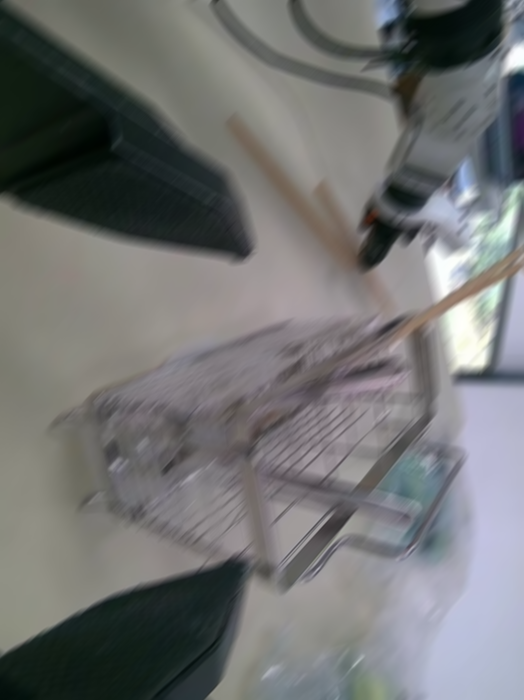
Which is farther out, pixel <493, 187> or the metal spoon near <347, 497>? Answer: Between pixel <493, 187> and the metal spoon near <347, 497>, the greater distance from the camera belongs to pixel <493, 187>.
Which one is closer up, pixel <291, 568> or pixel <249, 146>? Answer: The nearer to the camera, of pixel <291, 568> and pixel <249, 146>, is pixel <291, 568>.
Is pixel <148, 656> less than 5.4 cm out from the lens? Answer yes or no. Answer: no
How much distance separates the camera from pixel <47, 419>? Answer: In this image, the depth of pixel <47, 419> is roughly 24.3 cm.
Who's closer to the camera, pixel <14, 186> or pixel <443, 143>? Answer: In this photo, of pixel <14, 186> and pixel <443, 143>, the one closer to the camera is pixel <14, 186>.
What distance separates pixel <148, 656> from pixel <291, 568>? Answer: Measured point to point, pixel <148, 656> and pixel <291, 568> are 13.3 cm apart.
